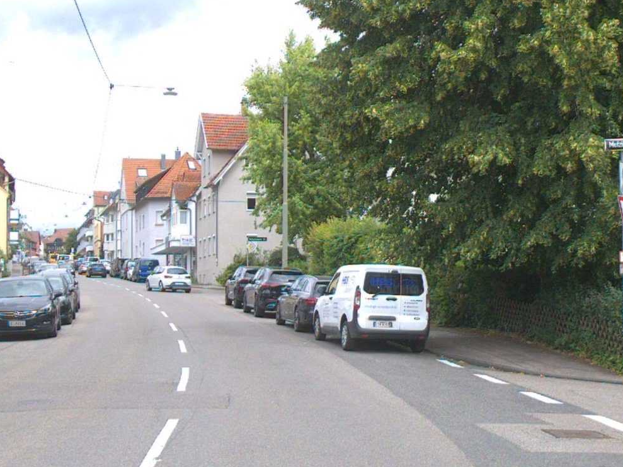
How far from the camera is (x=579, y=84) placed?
19565 mm

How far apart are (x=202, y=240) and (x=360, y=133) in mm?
56301

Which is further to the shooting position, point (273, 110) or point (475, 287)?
point (273, 110)

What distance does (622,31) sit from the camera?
730 inches

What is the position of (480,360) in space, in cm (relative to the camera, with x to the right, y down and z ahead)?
(341, 244, 2045)

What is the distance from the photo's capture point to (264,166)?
55915 millimetres

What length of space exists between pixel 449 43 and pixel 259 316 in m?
14.4

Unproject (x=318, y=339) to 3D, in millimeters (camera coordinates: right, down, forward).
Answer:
(168, 2462, 24734)

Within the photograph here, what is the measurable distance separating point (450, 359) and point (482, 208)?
319 centimetres

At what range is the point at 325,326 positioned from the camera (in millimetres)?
23932

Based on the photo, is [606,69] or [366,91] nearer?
[606,69]

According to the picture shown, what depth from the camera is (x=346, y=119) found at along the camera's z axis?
2440 centimetres

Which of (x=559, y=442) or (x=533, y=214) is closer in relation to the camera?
(x=559, y=442)

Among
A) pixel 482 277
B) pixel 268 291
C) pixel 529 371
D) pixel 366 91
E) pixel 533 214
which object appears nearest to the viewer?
pixel 529 371

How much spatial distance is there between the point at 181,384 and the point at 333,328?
8.60 meters

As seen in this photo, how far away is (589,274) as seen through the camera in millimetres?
25014

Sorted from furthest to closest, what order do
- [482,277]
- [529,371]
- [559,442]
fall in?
[482,277] → [529,371] → [559,442]

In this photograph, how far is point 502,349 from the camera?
71.7 feet

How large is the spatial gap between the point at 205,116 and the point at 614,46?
61197 millimetres

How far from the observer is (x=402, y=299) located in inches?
842

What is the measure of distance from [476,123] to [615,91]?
2.81 meters

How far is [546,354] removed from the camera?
69.1ft

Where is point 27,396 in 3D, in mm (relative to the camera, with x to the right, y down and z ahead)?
(-3812, 2093, 13633)
